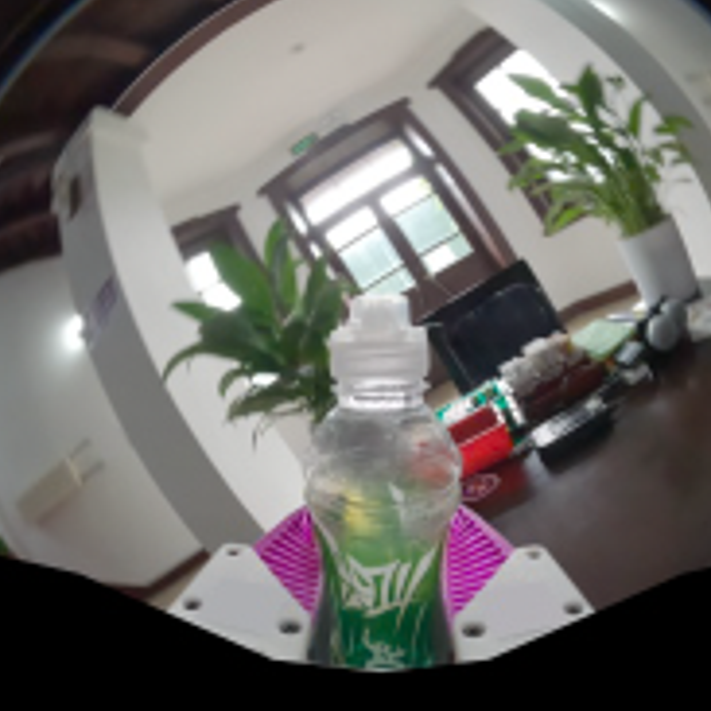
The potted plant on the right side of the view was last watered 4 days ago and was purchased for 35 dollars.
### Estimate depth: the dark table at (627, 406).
0.3 m

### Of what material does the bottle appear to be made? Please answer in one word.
Plastic

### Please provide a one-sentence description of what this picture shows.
A gripper with magenta ribbed fingers holds a clear plastic bottle with a green label in a room containing leafy potted plants, a dark table with assorted items, a black chair and dark-framed windows.

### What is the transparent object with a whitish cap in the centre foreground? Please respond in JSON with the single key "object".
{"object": "bottle"}

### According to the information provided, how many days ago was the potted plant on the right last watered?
4 days ago

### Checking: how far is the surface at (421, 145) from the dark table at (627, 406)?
3.7 m

